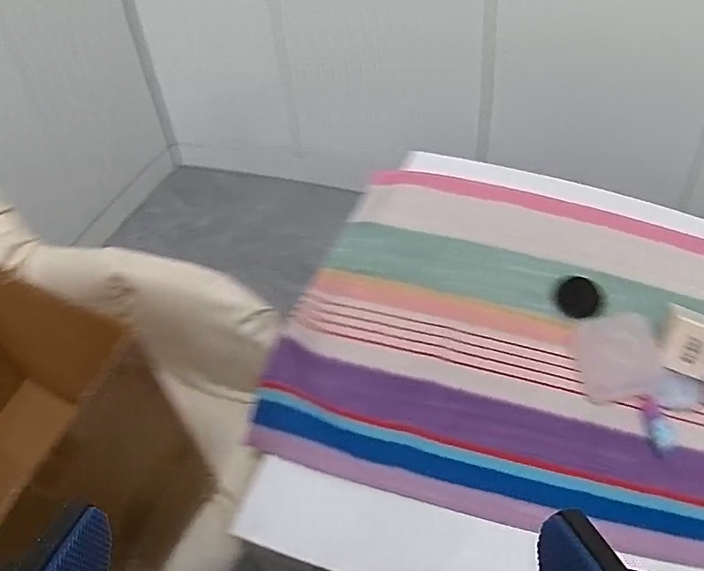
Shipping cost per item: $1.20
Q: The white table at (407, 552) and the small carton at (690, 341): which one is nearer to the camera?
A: white table
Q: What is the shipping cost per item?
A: The shipping cost is $1.20 per item.
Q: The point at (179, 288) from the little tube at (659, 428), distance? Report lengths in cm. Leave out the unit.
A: 45.8
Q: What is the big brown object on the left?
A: An open cardboard box
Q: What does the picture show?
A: It shows a white table covered with a striped cloth and small objects, next to an open brown box and a cream padded seat.
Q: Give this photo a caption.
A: A few small items rest on a colorful striped cloth beside an open cardboard box.
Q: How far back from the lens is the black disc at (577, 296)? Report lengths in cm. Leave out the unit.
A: 53.4
